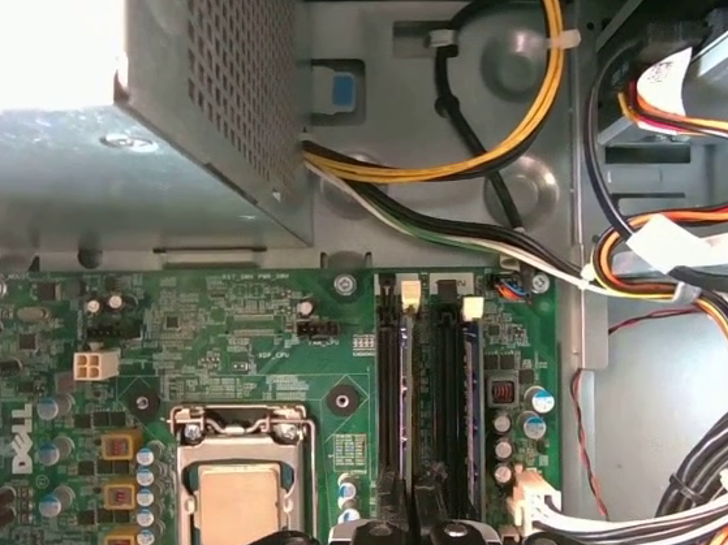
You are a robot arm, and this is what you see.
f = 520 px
(1) How long would a straight line from the grey perforated power supply located at x=194, y=142 to the point at x=270, y=303 be in millimetres?
Solution: 124
(2) How long would a straight line from the point at x=723, y=47 to the CPU socket located at x=236, y=493 be in millimetres?
Solution: 199
(3) How long would a straight line from the point at x=546, y=518 to the point at x=30, y=479 be in millimetres?
Solution: 186
(4) How long would a straight line from the point at x=430, y=465 to the point at x=703, y=357 be in millimetres?
Solution: 121
